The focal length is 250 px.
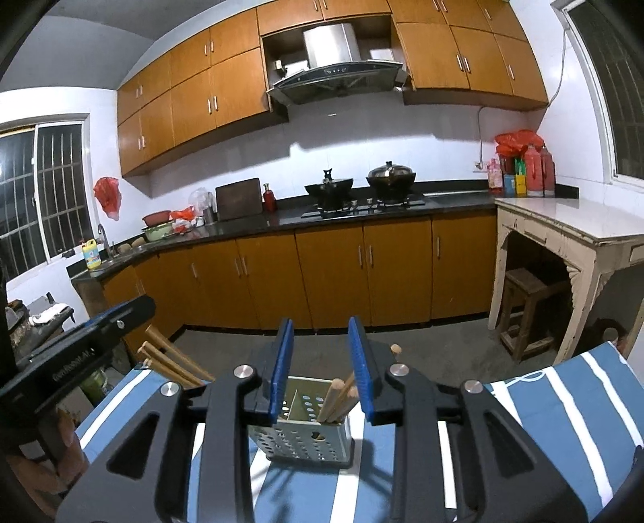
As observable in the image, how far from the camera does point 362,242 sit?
4.407 feet

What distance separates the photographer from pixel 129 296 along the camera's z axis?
1.324m

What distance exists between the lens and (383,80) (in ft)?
4.219

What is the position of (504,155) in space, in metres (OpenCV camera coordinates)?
(1.368, -0.795, 1.359)

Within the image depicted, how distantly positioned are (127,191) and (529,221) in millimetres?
3041

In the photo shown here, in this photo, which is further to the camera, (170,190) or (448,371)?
(170,190)

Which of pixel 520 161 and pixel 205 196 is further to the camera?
pixel 205 196

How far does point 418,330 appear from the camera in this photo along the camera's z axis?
1.473m

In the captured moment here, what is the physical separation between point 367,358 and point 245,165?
207.5 cm

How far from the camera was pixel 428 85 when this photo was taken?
1.127 metres

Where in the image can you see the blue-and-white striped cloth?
[564,406]

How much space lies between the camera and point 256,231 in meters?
1.429

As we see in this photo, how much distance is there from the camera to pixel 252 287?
1569 millimetres

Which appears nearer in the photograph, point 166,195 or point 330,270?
point 330,270

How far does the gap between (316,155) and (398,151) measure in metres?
0.613

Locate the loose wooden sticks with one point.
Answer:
(172, 362)

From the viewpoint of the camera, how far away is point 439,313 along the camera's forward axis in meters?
1.427

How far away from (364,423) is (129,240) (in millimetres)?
2483

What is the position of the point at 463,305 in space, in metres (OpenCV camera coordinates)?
(0.901, 0.283, 1.376)
